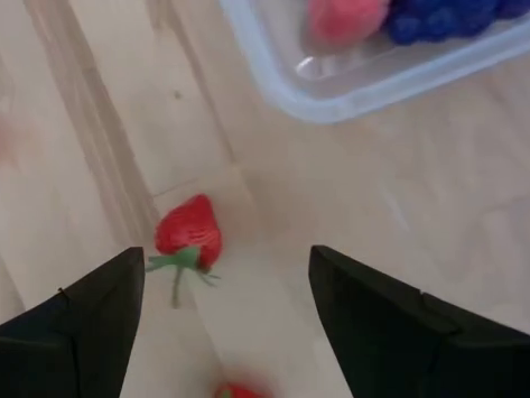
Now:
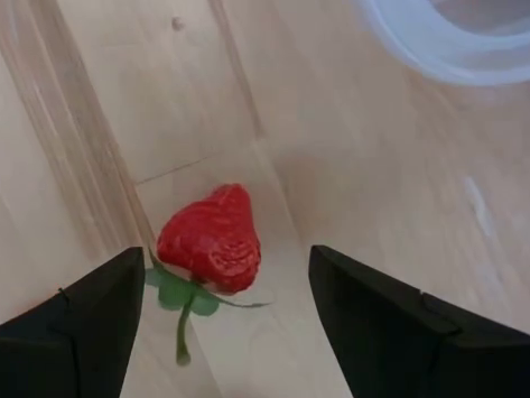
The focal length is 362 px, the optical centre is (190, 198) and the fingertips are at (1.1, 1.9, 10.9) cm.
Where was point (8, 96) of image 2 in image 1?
[73, 144]
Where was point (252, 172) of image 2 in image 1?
[230, 186]
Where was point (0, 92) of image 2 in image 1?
[68, 141]
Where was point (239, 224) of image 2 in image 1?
[202, 220]
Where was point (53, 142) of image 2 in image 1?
[100, 172]
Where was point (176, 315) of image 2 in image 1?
[170, 275]
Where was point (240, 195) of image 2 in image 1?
[202, 200]
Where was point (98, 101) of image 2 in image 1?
[128, 144]
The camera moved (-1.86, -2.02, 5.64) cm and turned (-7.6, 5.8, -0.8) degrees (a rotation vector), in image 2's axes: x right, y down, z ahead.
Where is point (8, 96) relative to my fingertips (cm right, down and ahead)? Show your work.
In image 1: (73, 144)
Lens distortion: small
Corrected for the turn = (73, 144) rotated by (7.6, -5.8, 0.8) degrees = (28, 88)
Parallax in x = 28 − 8 = 20 px
Pixels from centre = 28 − 190 = -162 px
Depth = (focal length × move right − pixels from centre × move ahead) / parallax = (362 × (-1.86) − (-162) × 5.64) / 20 = (-673.32 − (-913.68)) / 20 = 240.36 / 20 = 12.0 cm
Right of the camera = (x − centre x) × depth / focal length = (8 − 190) × 12.0 / 362 = -6.0 cm
Down from the camera = (y − centre y) × depth / focal length = (96 − 198) × 12.0 / 362 = -3.4 cm
Offset = (right, down, depth) − fingertips = (-6.0, -3.4, 12.0) − (1.1, 1.9, 10.9) = (-7.1, -5.3, 1.1) cm
If I closed now, would that point be between the fingertips? no
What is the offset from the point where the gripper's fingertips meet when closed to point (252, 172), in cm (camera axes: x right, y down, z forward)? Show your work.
In image 1: (230, 186)
Lens distortion: small
Corrected for the turn = (230, 186) rotated by (7.6, -5.8, 0.8) degrees = (194, 138)
Parallax in x = 194 − 252 = -58 px
Pixels from centre = 194 − 190 = 4 px
Depth = (focal length × move right − pixels from centre × move ahead) / parallax = (362 × (-1.86) − 4 × 5.64) / (-58) = (-673.32 − 22.56) / (-58) = -695.88 / (-58) = 12.0 cm
Right of the camera = (x − centre x) × depth / focal length = (252 − 190) × 12.0 / 362 = 2.1 cm
Down from the camera = (y − centre y) × depth / focal length = (172 − 198) × 12.0 / 362 = -0.9 cm
Offset = (right, down, depth) − fingertips = (2.1, -0.9, 12.0) − (1.1, 1.9, 10.9) = (1.0, -2.8, 1.1) cm
If I closed now, would that point be between the fingertips? no
